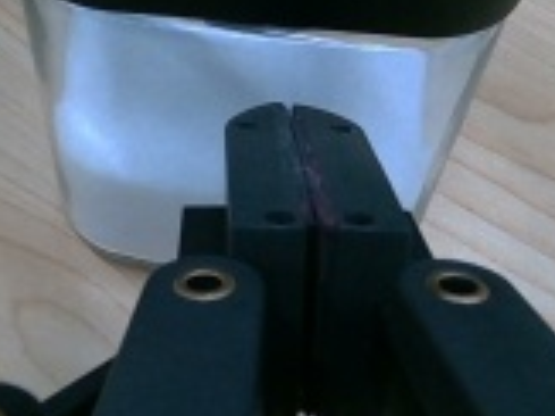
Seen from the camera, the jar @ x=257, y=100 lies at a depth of 9.9 cm.
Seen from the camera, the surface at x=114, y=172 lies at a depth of 12.4 cm.
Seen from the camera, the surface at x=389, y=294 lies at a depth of 7.8 cm.
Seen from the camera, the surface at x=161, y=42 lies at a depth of 10.0 cm.
